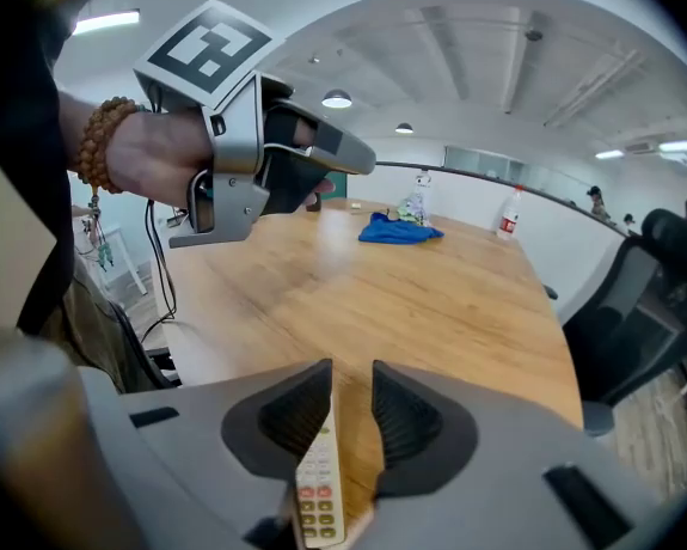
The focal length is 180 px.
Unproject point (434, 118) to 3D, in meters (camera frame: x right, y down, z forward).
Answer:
(2.475, -4.347, 3.728)

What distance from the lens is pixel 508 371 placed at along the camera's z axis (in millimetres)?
162

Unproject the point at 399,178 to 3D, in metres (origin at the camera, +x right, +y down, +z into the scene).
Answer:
(0.278, -0.482, 0.816)

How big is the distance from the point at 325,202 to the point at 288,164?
2.812ft

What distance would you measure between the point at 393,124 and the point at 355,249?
6201mm

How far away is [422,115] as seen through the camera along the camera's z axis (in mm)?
3839

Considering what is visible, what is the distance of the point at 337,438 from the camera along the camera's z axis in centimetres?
12.9

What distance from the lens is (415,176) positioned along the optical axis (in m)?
0.763

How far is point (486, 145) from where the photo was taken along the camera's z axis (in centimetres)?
334.0

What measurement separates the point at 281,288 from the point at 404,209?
546 mm

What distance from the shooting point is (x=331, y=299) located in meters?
0.288

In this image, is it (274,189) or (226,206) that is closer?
(226,206)

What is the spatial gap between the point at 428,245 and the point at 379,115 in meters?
6.383

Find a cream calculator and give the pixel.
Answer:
(319,475)

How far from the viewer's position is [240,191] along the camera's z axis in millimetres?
108

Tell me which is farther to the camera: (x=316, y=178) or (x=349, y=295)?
(x=349, y=295)

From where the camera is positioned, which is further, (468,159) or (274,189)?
(468,159)

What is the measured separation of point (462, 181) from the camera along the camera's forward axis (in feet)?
2.108
